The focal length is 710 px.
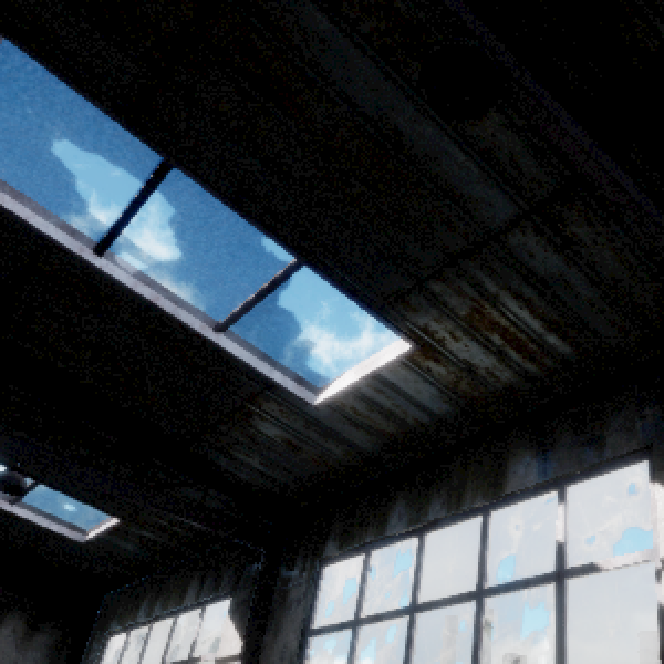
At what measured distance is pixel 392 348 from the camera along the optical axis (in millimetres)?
7964

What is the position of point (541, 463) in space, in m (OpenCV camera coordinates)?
(2.28, 1.44, 7.29)

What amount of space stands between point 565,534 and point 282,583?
5.35 m

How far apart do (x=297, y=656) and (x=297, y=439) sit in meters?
2.93

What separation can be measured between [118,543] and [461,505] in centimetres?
865

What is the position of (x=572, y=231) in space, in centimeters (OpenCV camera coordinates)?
(210, -86, 597)

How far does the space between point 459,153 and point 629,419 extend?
306 centimetres

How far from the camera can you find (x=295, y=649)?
946 cm

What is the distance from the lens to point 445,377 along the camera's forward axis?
7.89 metres

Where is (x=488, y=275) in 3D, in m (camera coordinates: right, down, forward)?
(1.51, -0.51, 6.61)

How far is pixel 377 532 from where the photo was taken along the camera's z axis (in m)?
9.22

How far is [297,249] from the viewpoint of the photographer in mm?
7094

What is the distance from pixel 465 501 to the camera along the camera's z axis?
8.02m

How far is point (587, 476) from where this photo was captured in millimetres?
6725

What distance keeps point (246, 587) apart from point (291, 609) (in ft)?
5.43

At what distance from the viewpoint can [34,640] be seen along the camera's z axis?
16179 millimetres

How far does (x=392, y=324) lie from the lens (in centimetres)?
746
